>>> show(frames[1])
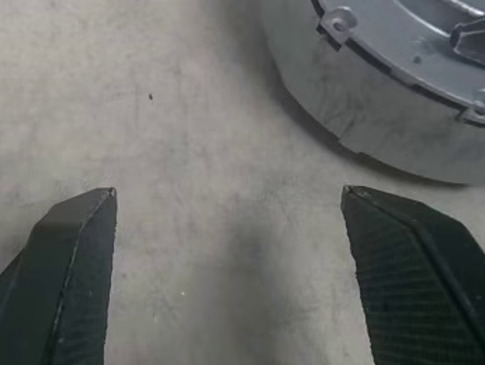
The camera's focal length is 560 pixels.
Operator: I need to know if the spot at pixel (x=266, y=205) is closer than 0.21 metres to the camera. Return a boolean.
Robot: true
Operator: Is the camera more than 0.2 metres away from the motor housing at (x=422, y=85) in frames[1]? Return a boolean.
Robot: false
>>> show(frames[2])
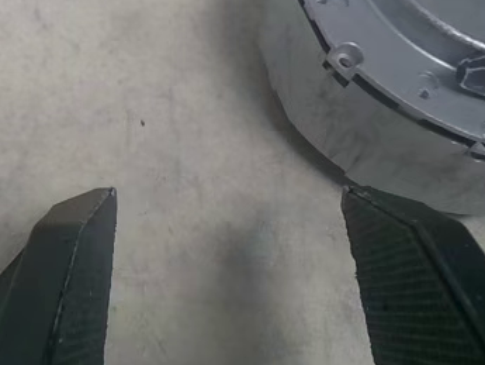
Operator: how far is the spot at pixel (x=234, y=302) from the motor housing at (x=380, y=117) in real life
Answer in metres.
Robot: 0.048 metres
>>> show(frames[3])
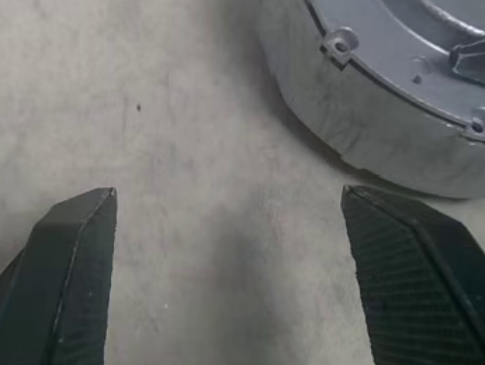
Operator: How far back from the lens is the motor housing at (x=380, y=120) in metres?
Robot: 0.124 metres
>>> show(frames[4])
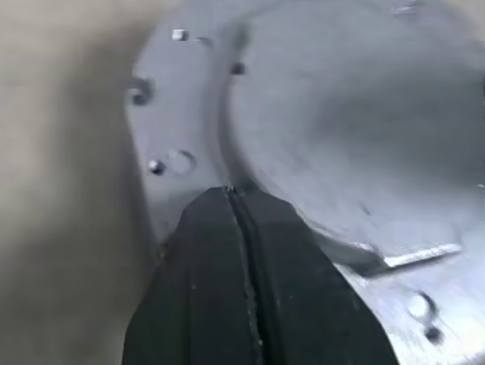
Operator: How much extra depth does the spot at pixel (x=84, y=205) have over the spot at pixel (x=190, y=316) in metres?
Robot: 0.066 metres
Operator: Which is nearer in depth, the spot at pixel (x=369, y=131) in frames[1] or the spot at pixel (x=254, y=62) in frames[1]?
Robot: the spot at pixel (x=369, y=131) in frames[1]
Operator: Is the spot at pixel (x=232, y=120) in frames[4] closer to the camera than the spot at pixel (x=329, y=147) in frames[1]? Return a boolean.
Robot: true
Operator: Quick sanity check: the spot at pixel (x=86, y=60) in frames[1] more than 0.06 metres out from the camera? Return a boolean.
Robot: true
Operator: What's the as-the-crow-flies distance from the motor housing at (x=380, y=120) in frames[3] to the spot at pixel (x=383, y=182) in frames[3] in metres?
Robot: 0.026 metres
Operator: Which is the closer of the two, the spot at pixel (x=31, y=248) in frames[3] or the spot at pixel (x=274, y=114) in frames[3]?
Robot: the spot at pixel (x=31, y=248) in frames[3]
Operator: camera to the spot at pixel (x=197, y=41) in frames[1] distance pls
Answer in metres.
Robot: 0.151 metres
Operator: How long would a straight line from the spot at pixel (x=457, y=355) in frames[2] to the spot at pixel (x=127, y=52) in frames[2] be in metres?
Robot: 0.111 metres
